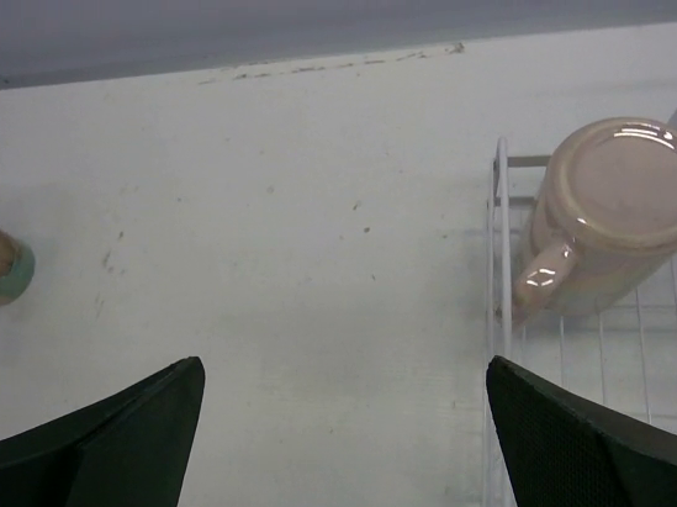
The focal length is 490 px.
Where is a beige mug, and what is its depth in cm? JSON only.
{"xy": [628, 191], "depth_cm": 24.8}
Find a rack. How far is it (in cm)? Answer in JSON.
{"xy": [650, 358], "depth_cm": 37.0}
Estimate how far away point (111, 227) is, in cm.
49.9
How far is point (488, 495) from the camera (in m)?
0.362
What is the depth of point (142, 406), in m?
0.106
